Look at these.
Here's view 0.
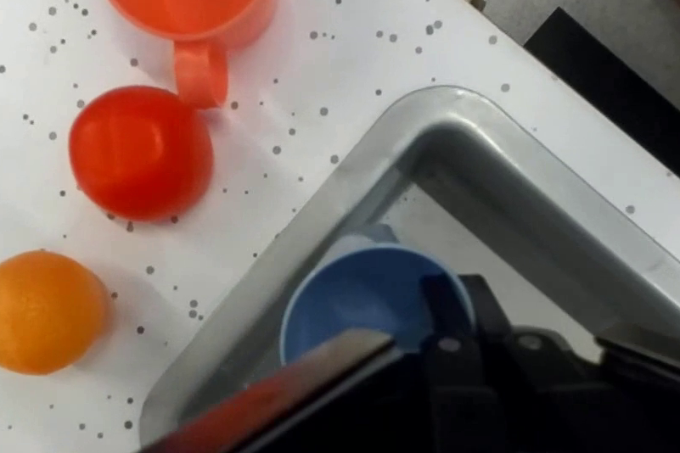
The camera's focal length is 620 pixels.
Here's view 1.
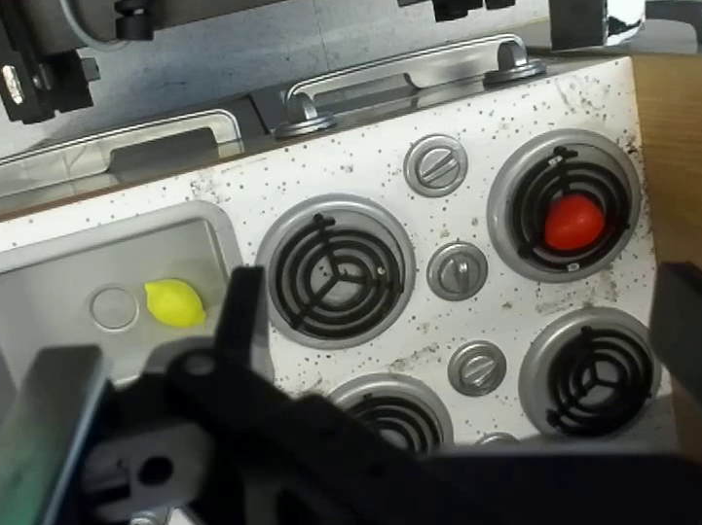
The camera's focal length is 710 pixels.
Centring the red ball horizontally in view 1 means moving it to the left.
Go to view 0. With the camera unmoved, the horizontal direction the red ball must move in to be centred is right.
